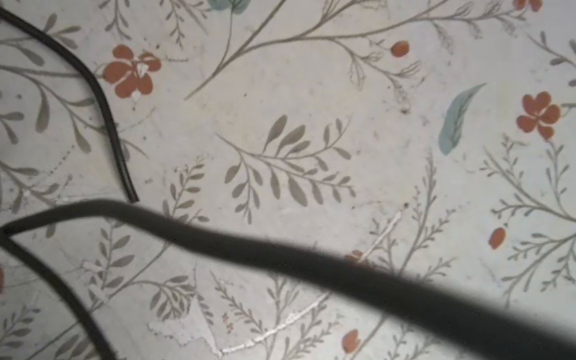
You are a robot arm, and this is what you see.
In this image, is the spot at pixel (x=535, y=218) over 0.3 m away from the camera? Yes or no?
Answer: No.
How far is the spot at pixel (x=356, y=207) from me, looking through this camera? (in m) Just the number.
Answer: 0.173
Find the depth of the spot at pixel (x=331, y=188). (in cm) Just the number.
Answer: 17.1
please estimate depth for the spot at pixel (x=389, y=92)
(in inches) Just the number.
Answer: 7.3
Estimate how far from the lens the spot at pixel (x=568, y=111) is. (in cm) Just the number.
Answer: 21.8
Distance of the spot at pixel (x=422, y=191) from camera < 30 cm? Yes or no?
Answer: Yes.
